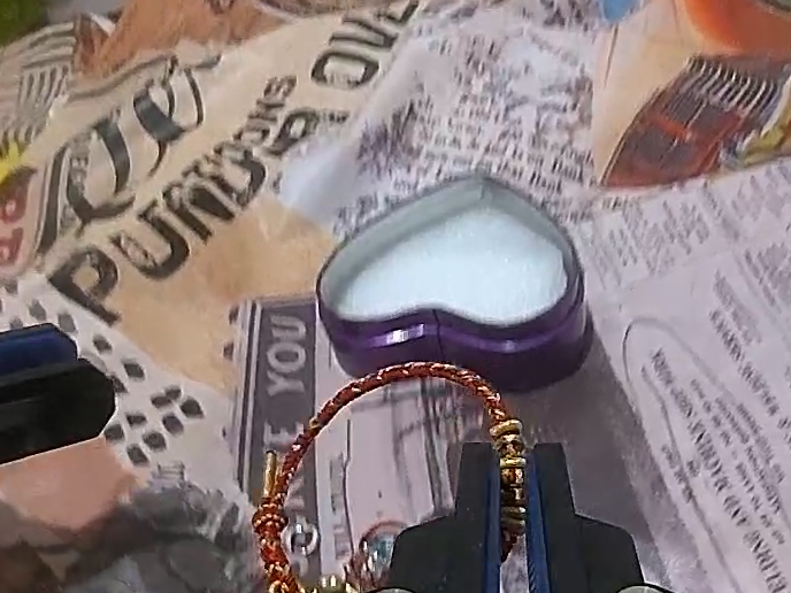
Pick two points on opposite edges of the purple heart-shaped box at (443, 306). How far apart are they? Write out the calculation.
True size ≈ 9.7 cm
Endpoints: (336, 352), (574, 251)
Apparent size = √((574 − 336)² + (352 − 251)²) = 259 px
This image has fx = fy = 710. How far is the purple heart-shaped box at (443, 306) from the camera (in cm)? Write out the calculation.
Depth = focal length × true size / apparent size = 710 × 9.7 / 259 = 26.6 cm
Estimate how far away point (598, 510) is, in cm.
21.1
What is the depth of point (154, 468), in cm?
21.3
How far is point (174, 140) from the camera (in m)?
0.392
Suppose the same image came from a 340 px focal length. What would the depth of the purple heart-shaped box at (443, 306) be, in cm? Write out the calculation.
Depth = focal length × true size / apparent size = 340 × 9.7 / 259 = 12.7 cm
